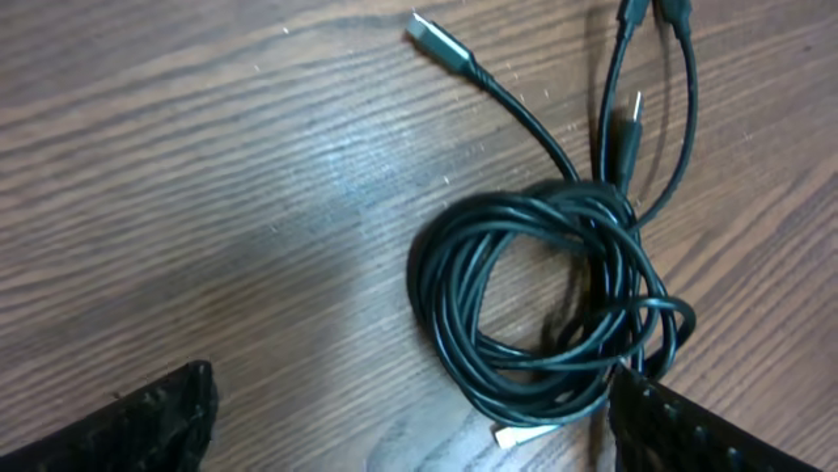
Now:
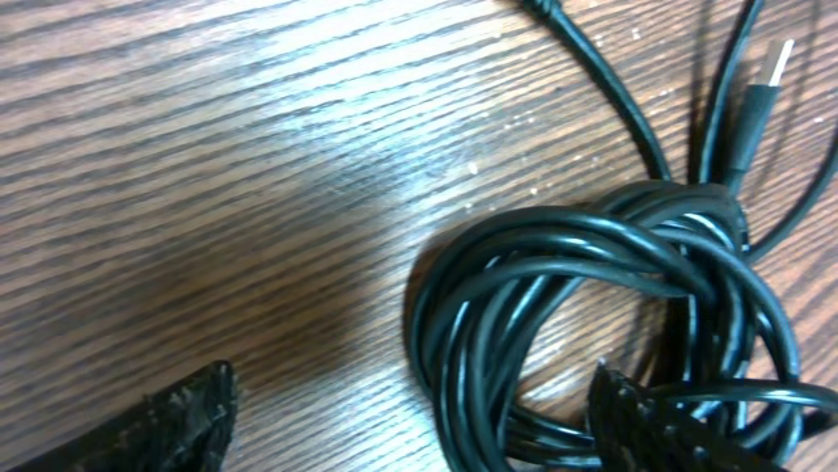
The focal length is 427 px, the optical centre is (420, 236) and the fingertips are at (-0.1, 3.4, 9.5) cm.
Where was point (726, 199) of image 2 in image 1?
[611, 191]
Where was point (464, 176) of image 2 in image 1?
[441, 184]
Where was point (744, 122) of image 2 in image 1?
[621, 144]
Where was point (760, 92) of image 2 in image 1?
[628, 126]
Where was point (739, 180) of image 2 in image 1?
[626, 181]
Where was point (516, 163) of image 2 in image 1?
[475, 175]
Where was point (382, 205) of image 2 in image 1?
[389, 204]
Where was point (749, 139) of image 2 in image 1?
[626, 154]
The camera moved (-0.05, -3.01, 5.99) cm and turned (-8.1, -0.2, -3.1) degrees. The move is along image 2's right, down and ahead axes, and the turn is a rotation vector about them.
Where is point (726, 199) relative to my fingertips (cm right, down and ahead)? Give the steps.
Match in image 1: (611, 191)
Lens distortion: small
Without the rotation = (611, 191) rotated by (8.1, 0.2, 3.1) degrees = (621, 139)
Disparity in x = 621 - 726 = -105 px
Pixels from centre = 621 - 420 = 201 px
Depth = (focal length * move right - pixels from centre * move ahead) / disparity = (427 * (-0.05) - 201 * 5.99) / (-105) = (-21.35 - 1203.99) / (-105) = -1225.34 / (-105) = 11.7 cm
Right of the camera = (x - centre x) * depth / focal length = (726 - 420) * 11.7 / 427 = 8.4 cm
Down from the camera = (y - centre y) * depth / focal length = (199 - 236) * 11.7 / 427 = -1.0 cm
From the fingertips = (right, down, depth) - fingertips = (8.4, -1.0, 11.7) - (-0.1, 3.4, 9.5) = (8.5, -4.4, 2.2) cm
Would closing now pinch that exact spot? no
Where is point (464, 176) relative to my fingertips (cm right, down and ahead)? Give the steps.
Match in image 1: (441, 184)
Lens distortion: small
Without the rotation = (441, 184) rotated by (8.1, 0.2, 3.1) degrees = (448, 123)
Disparity in y = 123 - 176 = -53 px
Pixels from centre = 123 - 236 = -113 px
Depth = (focal length * move down - pixels from centre * move ahead) / disparity = (427 * (-3.01) - (-113) * 5.99) / (-53) = (-1285.27 - (-676.87)) / (-53) = -608.4 / (-53) = 11.5 cm
Right of the camera = (x - centre x) * depth / focal length = (464 - 420) * 11.5 / 427 = 1.2 cm
Down from the camera = (y - centre y) * depth / focal length = (176 - 236) * 11.5 / 427 = -1.6 cm
From the fingertips = (right, down, depth) - fingertips = (1.2, -1.6, 11.5) - (-0.1, 3.4, 9.5) = (1.3, -5.0, 2.0) cm
Would closing now pinch that exact spot? no
